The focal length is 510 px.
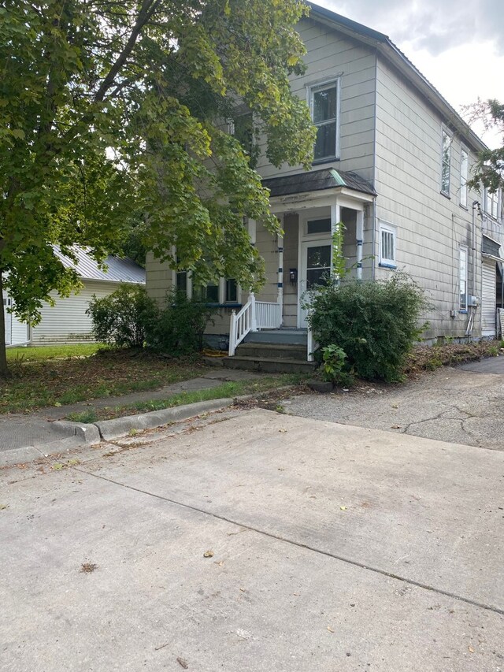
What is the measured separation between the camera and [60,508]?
13.0 feet

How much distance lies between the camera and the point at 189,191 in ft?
25.8

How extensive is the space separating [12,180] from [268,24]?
15.7 ft

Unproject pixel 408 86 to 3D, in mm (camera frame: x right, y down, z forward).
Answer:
(3955, -6316, 12992)

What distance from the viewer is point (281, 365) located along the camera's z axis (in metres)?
10.4

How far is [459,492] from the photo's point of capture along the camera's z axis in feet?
13.8

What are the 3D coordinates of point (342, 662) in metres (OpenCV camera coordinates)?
(0.39, 1.41, 2.21)

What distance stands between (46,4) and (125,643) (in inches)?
285

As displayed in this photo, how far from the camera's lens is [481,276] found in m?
18.8

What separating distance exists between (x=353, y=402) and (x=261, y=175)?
7.53 meters

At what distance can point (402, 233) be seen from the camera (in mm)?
12812

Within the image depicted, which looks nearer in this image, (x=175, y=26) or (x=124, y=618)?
(x=124, y=618)

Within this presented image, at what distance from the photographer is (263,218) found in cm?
920

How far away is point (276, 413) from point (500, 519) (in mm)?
3806

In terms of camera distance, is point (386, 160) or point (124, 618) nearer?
point (124, 618)

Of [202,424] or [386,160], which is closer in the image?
[202,424]

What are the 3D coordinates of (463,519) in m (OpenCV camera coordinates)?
(1.52, 1.32, 3.68)

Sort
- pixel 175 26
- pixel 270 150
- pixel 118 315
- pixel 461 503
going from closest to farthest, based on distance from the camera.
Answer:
pixel 461 503
pixel 175 26
pixel 270 150
pixel 118 315

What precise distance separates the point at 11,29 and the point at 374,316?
667 cm

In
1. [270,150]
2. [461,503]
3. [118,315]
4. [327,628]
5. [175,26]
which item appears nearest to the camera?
[327,628]

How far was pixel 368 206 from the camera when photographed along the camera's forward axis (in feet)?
37.6

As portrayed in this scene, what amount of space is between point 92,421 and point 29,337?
1717 centimetres

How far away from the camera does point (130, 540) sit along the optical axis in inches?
133
